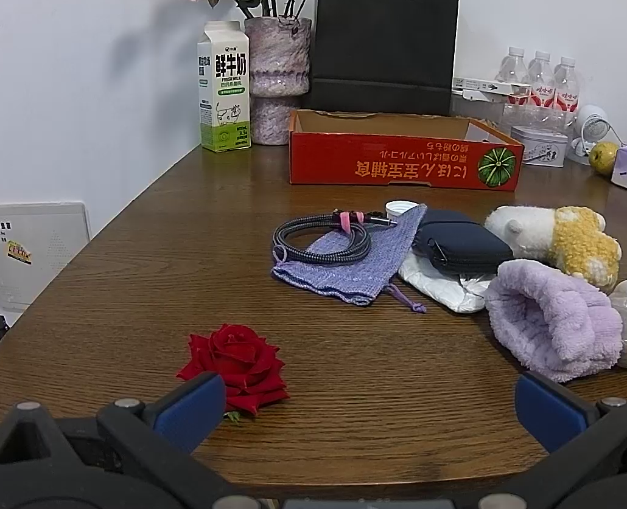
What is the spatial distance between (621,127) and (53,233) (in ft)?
4.682

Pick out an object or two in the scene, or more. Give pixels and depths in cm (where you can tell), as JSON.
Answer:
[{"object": "coiled cable", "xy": [322, 236]}, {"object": "purple knit drawstring bag", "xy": [357, 279], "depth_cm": 35.0}]

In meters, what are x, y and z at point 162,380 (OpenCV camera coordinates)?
(-0.093, 0.076, 0.259)

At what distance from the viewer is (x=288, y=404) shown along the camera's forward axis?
0.799 ft

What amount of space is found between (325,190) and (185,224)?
18.8 cm

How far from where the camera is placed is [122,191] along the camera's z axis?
1.001 meters

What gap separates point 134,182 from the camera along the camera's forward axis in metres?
0.991

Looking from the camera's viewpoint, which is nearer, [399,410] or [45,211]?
[399,410]

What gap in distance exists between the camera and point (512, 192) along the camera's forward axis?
23.91 inches

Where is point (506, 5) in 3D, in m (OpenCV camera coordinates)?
(0.382, -0.523, 0.775)

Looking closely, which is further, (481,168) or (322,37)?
(322,37)

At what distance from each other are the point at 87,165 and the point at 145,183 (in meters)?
0.160

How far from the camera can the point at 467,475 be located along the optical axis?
0.193 metres

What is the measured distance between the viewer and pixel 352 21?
2.390ft

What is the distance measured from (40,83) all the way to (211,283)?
89.2 centimetres

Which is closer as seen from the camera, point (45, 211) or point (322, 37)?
point (322, 37)

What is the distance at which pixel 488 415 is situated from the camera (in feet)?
0.751

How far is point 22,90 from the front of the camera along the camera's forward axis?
2.944ft
